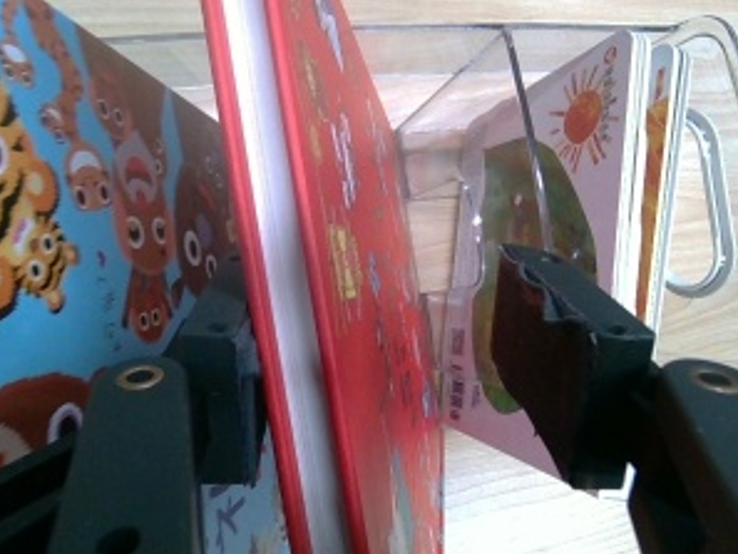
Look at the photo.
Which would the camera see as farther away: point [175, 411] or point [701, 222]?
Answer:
point [701, 222]
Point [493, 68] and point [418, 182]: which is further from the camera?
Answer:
point [418, 182]
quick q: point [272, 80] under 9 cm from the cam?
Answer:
yes
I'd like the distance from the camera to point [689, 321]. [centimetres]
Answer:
38.4
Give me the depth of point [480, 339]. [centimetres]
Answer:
27.6
